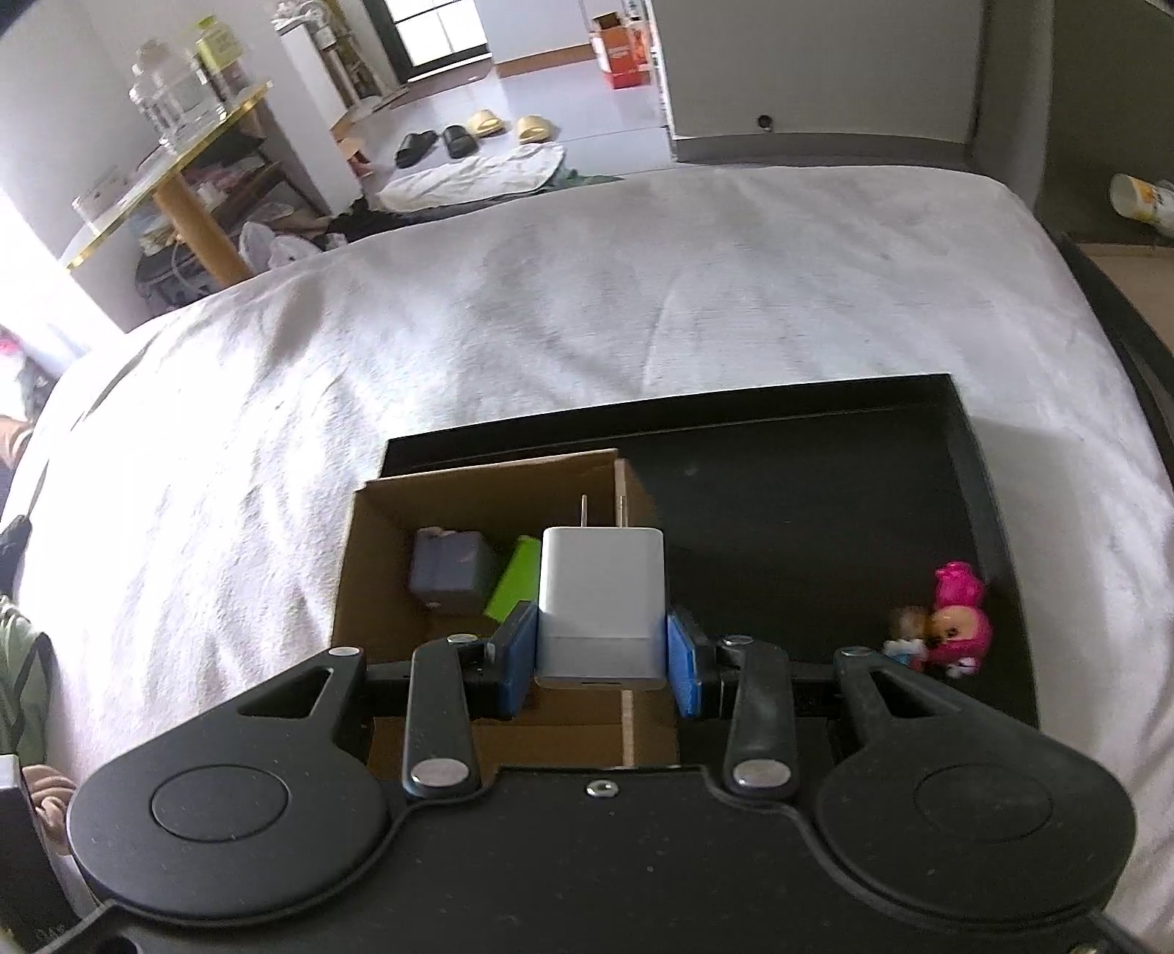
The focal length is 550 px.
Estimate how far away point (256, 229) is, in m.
1.02
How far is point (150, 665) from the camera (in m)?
0.38
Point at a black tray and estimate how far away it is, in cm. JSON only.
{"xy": [807, 470], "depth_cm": 33.0}
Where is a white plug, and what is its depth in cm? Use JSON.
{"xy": [602, 598], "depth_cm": 12.5}
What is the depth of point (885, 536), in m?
0.30
